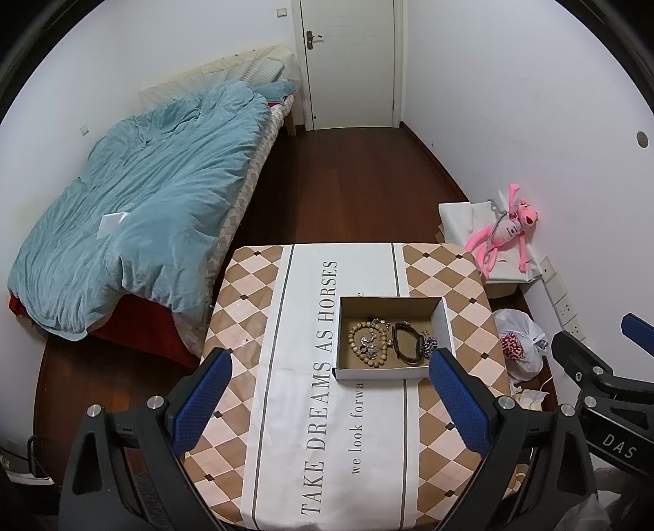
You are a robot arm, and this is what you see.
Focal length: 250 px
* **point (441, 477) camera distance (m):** 0.27
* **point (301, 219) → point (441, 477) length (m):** 1.27
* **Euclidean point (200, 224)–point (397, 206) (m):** 1.12
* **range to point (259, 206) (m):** 1.42
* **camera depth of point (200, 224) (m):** 0.51
